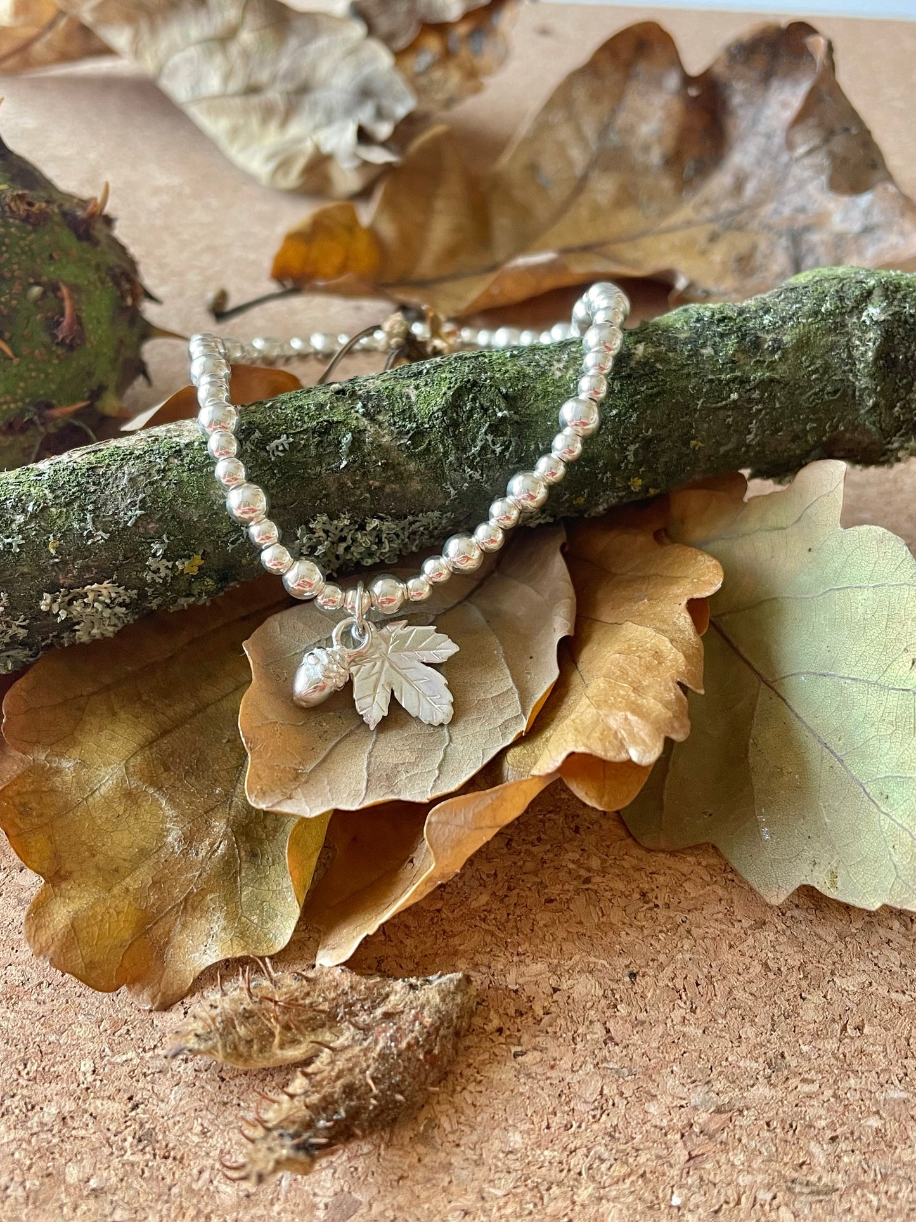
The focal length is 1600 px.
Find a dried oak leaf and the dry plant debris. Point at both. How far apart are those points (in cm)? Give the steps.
Dried oak leaf: pixel (563, 735), depth ≈ 17.5 cm
Dry plant debris: pixel (337, 1049), depth ≈ 16.9 cm
Offset across the image ≈ 4.0 cm
Depth offset = 17.5 - 16.9 = 0.6 cm
Distance = √(offset across the image² + depth offset²) = √(4.0² + 0.6²) = 4.0 cm
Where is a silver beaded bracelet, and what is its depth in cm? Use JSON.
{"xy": [459, 553], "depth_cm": 19.5}
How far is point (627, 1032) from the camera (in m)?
0.177
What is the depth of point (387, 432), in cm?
19.4
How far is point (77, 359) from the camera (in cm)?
22.1
